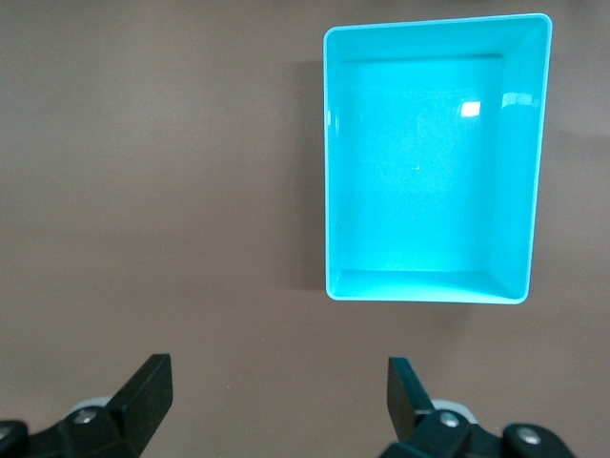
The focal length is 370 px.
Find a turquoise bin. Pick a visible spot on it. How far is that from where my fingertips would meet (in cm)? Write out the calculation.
Where the fingertips would meet: pixel (283, 364), depth ≈ 16.4 cm
Turquoise bin: pixel (435, 102), depth ≈ 50.2 cm
Forward = object depth - fingertip depth = 50.2 - 16.4 = 33.8 cm
Right of the fingertips ≈ 18.5 cm
Down from the fingertips ≈ -23.5 cm
Distance = sqrt(forward^2 + right^2 + down^2) = sqrt(33.8^2 + 18.5^2 + (-23.5)^2) = 45.1 cm
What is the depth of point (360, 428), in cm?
60.7
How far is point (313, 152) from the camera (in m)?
0.537
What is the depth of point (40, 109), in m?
0.578
